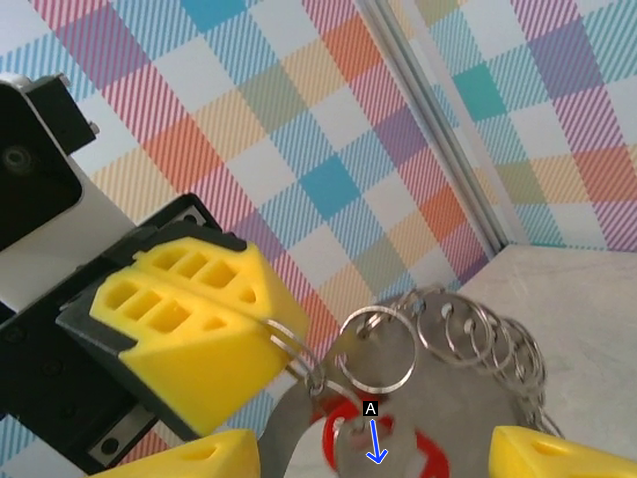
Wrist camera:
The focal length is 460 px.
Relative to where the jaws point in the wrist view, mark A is 2.6 cm down.
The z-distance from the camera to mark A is 12.3 cm.
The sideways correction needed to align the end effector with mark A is 0.2 cm to the right.
